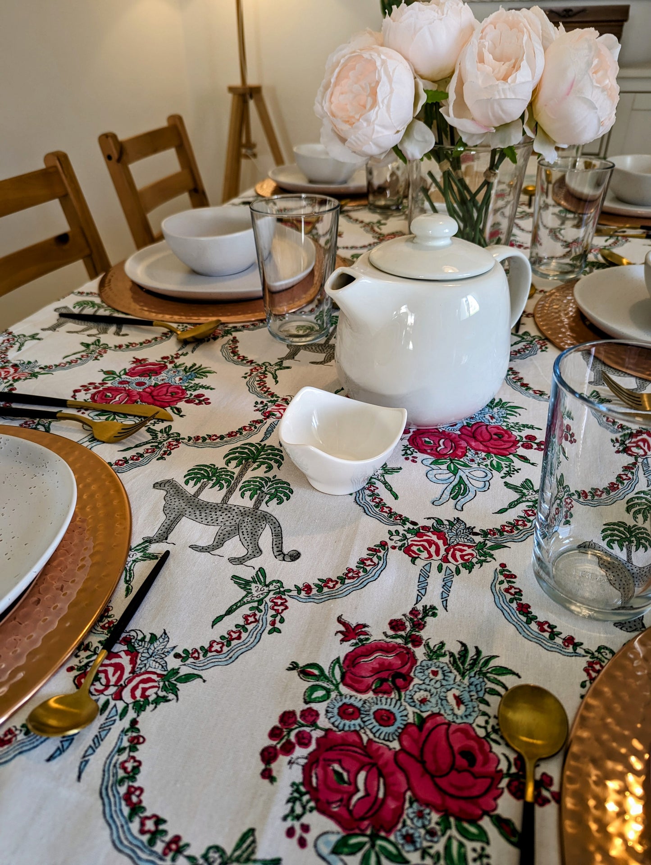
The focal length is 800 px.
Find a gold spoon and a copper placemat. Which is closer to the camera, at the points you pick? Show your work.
Gold spoon: at (82, 702), depth ≈ 54.3 cm
Copper placemat: at (200, 310), depth ≈ 103.2 cm
Comparison: 54.3 < 103.2
Answer: gold spoon
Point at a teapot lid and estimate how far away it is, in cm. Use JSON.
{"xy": [431, 253], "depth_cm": 72.5}
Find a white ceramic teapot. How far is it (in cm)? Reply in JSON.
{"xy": [427, 322], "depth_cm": 71.0}
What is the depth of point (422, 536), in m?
0.663
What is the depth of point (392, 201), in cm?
141.9
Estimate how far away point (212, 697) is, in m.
0.549
